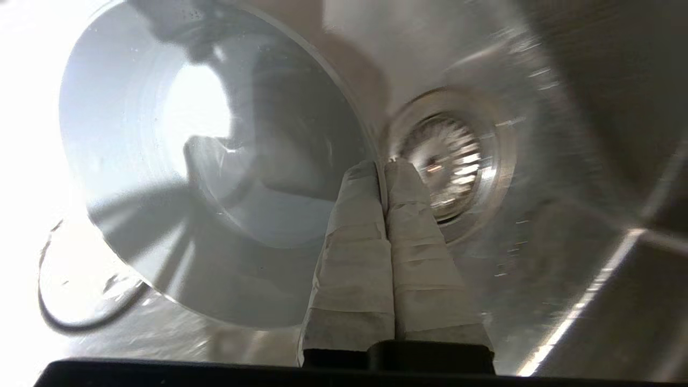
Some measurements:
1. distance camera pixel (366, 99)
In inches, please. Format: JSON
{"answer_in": 9.1}
